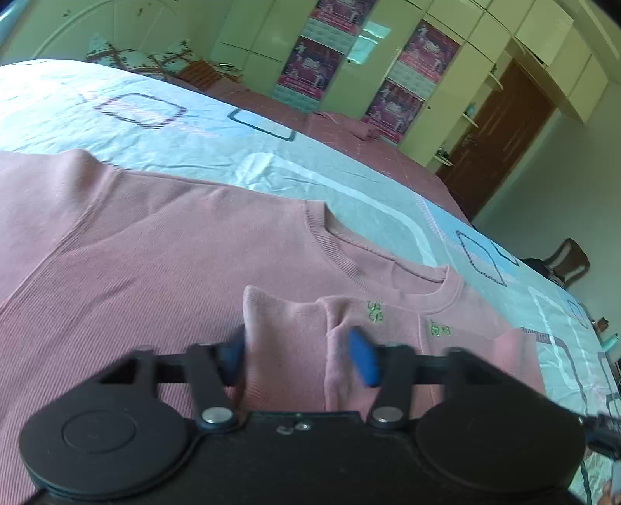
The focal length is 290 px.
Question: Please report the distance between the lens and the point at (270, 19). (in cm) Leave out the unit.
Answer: 160.4

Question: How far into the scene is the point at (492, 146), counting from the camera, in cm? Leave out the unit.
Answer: 250.1

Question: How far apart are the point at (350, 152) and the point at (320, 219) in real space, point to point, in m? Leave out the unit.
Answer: 1.105

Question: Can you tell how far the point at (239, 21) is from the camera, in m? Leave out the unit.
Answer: 1.607

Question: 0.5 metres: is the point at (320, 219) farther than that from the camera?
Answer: Nope.

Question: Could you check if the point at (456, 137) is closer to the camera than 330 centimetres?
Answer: Yep.

